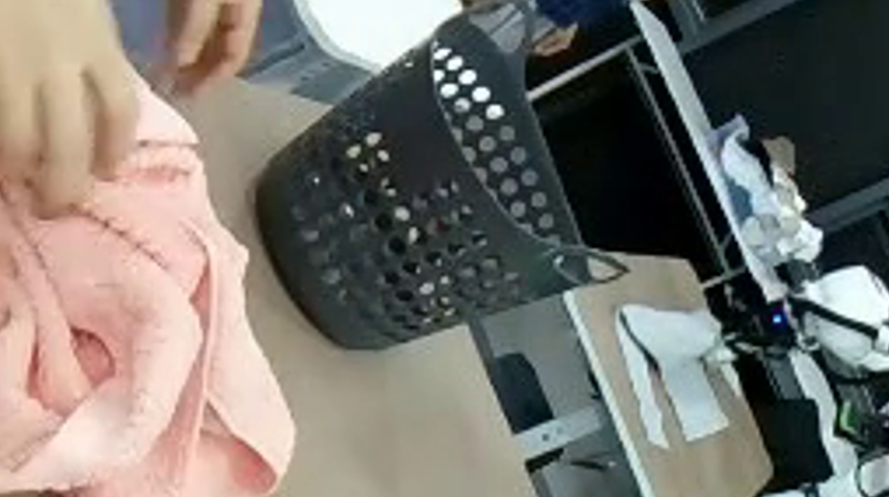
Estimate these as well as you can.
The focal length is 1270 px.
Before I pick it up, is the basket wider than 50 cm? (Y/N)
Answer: N
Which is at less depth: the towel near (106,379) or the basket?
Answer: the towel
